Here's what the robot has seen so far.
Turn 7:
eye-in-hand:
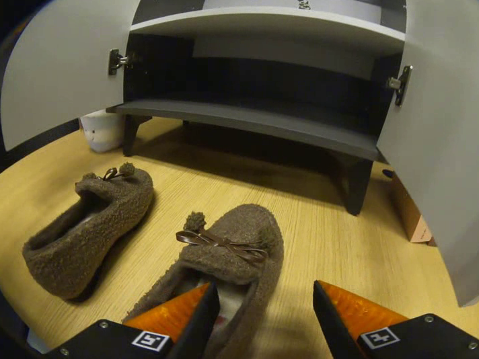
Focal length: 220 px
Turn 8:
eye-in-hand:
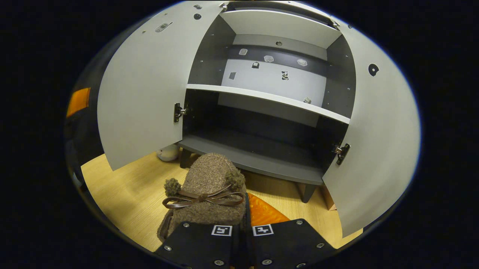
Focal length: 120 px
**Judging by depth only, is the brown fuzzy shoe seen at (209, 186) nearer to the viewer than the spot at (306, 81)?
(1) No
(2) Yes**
2

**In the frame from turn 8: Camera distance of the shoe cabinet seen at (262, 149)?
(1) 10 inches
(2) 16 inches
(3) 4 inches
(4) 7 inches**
2

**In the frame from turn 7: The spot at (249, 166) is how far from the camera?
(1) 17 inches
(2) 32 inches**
1

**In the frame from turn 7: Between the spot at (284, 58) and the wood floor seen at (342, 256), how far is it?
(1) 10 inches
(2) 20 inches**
2

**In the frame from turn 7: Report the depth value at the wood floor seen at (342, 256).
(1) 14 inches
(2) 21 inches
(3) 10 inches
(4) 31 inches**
3

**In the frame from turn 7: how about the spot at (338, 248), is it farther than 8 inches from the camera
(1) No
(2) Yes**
2

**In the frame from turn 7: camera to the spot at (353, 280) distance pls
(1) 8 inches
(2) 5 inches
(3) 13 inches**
1

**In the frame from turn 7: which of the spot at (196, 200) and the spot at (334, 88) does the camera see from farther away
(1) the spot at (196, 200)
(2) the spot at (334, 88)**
2

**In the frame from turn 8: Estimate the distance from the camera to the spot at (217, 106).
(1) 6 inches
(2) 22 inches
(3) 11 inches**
2

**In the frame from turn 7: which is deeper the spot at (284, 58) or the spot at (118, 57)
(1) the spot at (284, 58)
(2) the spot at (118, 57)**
1

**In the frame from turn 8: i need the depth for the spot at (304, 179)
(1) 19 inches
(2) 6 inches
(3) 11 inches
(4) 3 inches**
3

